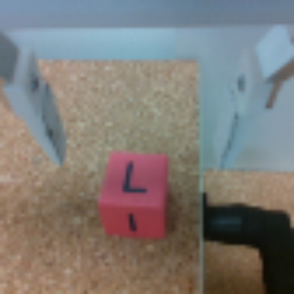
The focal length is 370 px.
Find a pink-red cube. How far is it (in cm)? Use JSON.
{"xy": [134, 197], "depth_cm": 18.5}
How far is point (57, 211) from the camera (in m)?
0.224
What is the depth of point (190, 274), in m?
0.195
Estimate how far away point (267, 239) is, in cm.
26.7
